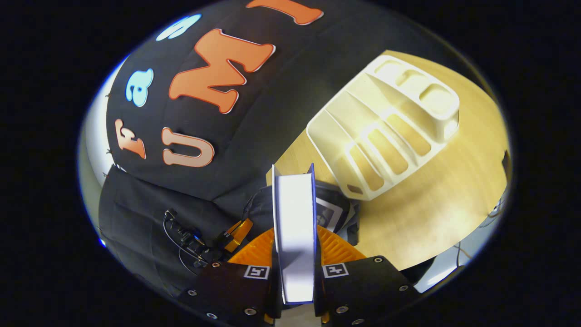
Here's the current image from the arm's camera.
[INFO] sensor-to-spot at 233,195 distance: 81.4 cm.
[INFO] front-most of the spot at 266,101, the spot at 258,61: The spot at 258,61.
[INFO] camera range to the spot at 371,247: 30.1 cm.
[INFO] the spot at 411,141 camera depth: 29.0 cm.
